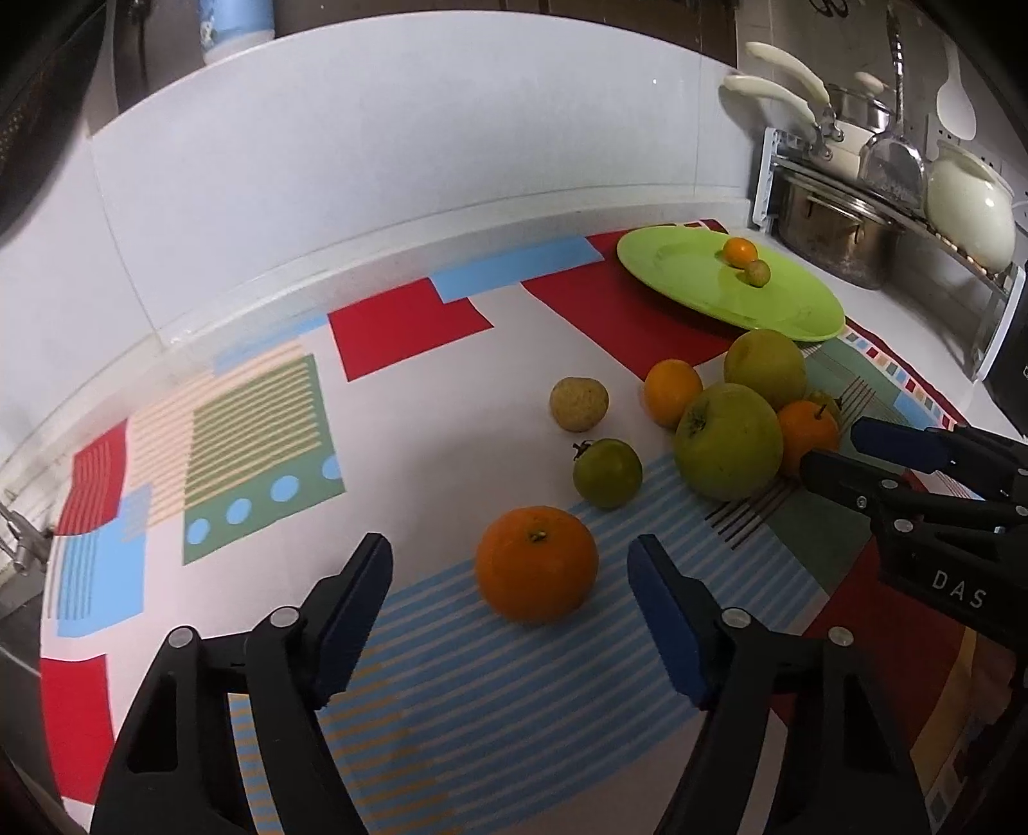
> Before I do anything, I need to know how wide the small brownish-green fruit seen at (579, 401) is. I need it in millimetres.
28
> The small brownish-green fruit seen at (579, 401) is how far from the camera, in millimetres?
180
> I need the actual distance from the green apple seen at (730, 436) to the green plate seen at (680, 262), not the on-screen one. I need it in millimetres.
259
